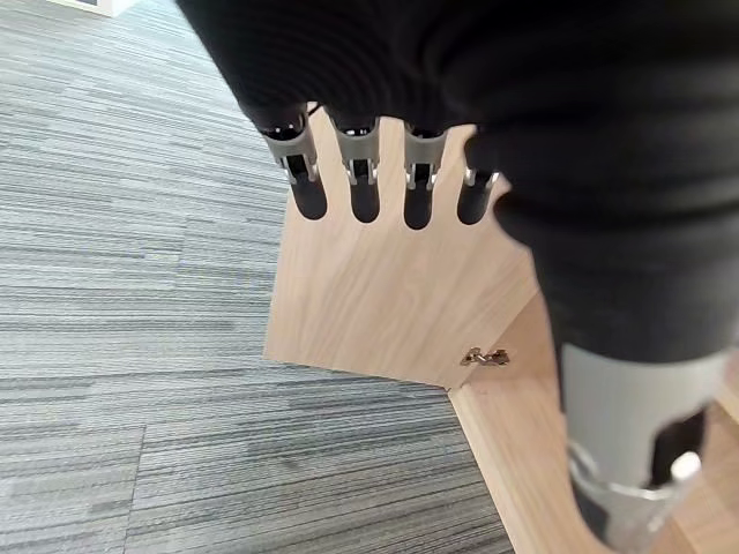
Q1. How far is pixel x=131, y=283 from where the picture was taken? Tell me briefly.
A1. Maybe 57.6 centimeters.

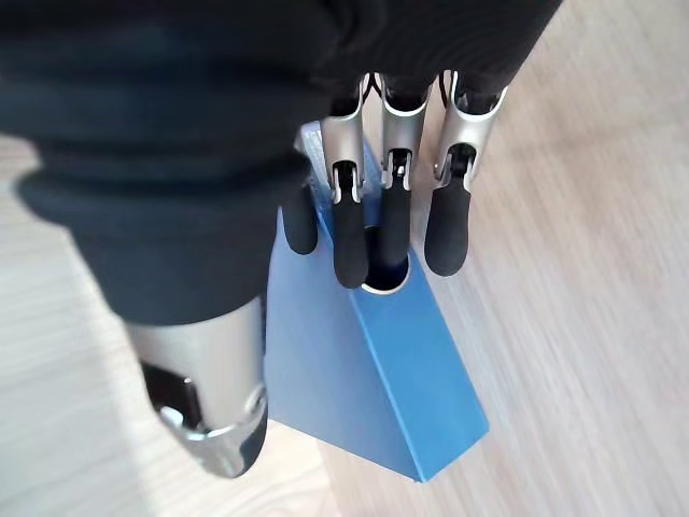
Q2. How far is pixel x=183, y=435 from where the picture was taken? Tell me briefly.
A2. Maybe 7.5 centimeters.

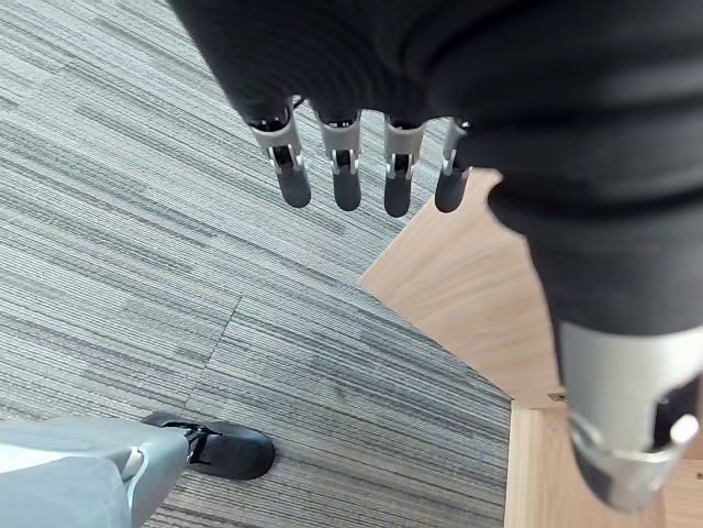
Q3. How far is pixel x=310, y=127 from where the picture was taken? Tell me briefly.
A3. Maybe 60.6 centimeters.

